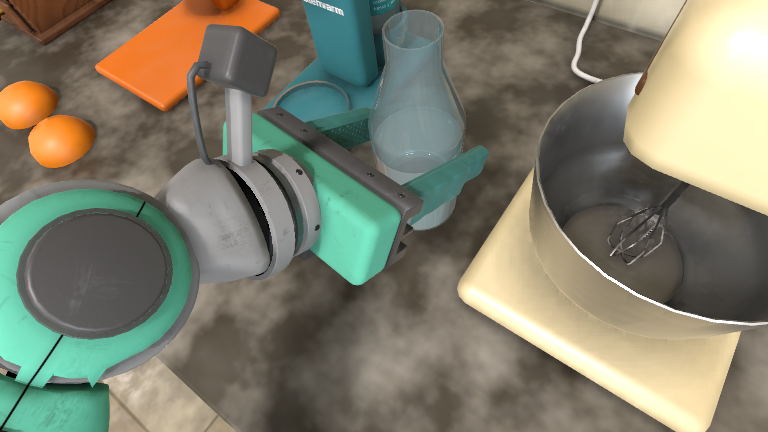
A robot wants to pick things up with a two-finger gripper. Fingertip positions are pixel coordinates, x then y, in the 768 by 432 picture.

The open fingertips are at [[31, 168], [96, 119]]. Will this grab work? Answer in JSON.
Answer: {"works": true}

